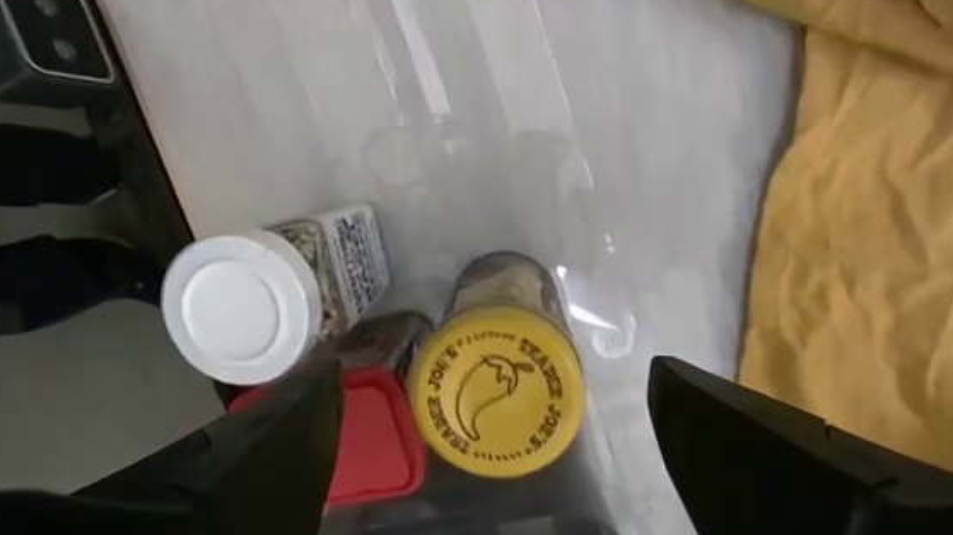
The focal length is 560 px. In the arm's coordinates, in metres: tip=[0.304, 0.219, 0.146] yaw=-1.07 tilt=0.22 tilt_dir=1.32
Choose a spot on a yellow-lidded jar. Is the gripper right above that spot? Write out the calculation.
Yellow-lidded jar: pixel (494, 387)
Where the gripper would land: (515, 317)
Offset right in the picture ~ -0.006 m
Offset up in the picture ~ -0.019 m
Picture right, in the arm's axes = (cos(yaw), sin(yaw)) = (cos(-1.07), sin(-1.07)) = (0.480, -0.877)
Picture up, in the arm's axes = (-sin(yaw), cos(yaw)) = (0.877, 0.480)
Move = offset right * picture right + offset up * picture up = -0.006 * (0.480, -0.877) + (-0.019) * (0.877, 0.480) = (-0.020, -0.004) m
New position = tip + move = (0.304, 0.219) + (-0.020, -0.004) = (0.284, 0.215) m
Length of the move = sqrt((-0.020)**2 + (-0.004)**2) = 0.02040 m
Lined up (within 0.02 m)? 0.02040 >= 0.02, so no
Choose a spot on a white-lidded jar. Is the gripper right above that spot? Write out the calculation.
White-lidded jar: pixel (241, 305)
Where the gripper would land: (515, 317)
Offset right in the picture ~ -0.078 m
Offset up in the picture ~ 0.003 m
Picture right, in the arm's axes = (cos(yaw), sin(yaw)) = (cos(-1.07), sin(-1.07)) = (0.480, -0.877)
Picture up, in the arm's axes = (-sin(yaw), cos(yaw)) = (0.877, 0.480)
Move = offset right * picture right + offset up * picture up = -0.078 * (0.480, -0.877) + 0.003 * (0.877, 0.480) = (-0.035, 0.070) m
New position = tip + move = (0.304, 0.219) + (-0.035, 0.070) = (0.269, 0.289) m
Length of the move = sqrt((-0.035)**2 + 0.070**2) = 0.078 m
Lined up (within 0.02 m)? 0.078 >= 0.02, so no
